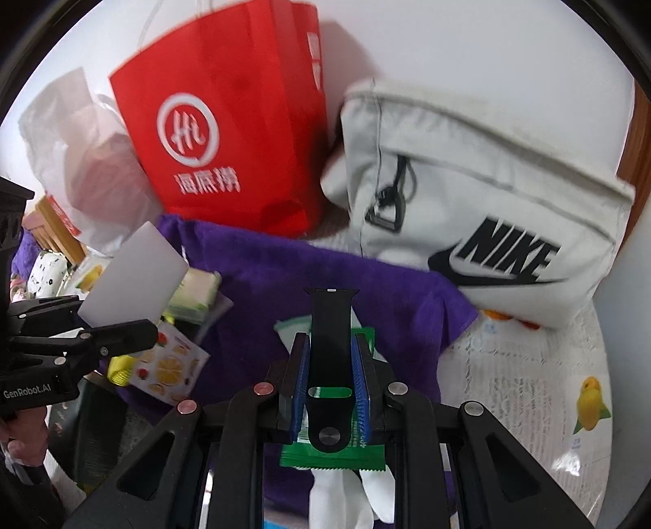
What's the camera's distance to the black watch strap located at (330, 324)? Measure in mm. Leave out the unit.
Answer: 135
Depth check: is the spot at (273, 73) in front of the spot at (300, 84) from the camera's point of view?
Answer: Yes
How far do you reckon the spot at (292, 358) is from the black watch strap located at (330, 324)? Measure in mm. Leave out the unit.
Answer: 39
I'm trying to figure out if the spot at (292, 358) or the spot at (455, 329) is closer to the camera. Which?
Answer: spot at (292, 358)
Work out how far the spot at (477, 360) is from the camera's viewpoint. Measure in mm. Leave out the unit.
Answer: 191
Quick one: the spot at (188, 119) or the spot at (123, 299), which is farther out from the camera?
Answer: spot at (188, 119)
